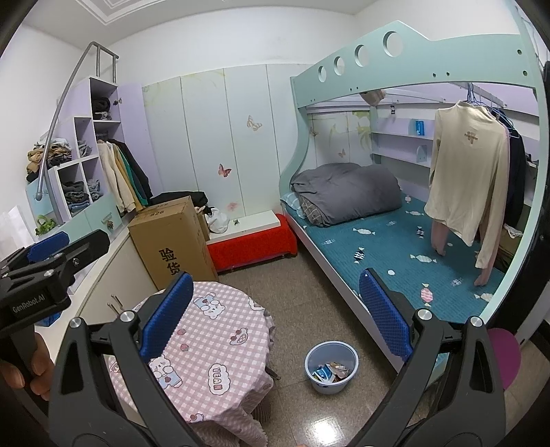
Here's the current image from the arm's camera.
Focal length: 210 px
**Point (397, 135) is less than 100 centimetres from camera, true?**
No.

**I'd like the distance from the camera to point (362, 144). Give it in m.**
Roughly 2.151 metres.

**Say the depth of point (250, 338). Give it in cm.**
Roughly 51.4 centimetres.

